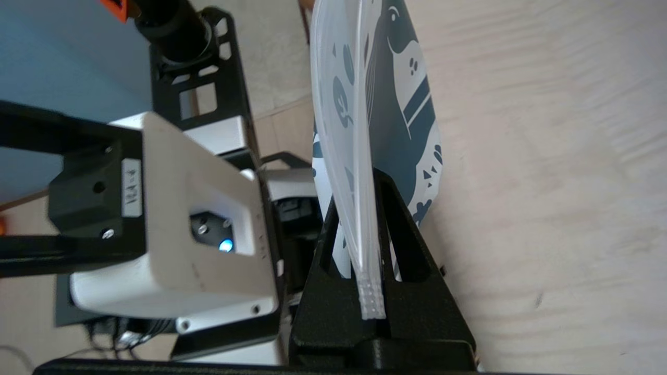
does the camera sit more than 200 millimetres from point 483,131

yes

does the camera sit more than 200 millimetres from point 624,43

yes

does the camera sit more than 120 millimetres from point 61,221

yes

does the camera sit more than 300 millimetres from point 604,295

no

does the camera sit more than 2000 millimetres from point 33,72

no

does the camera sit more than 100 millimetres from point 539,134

yes

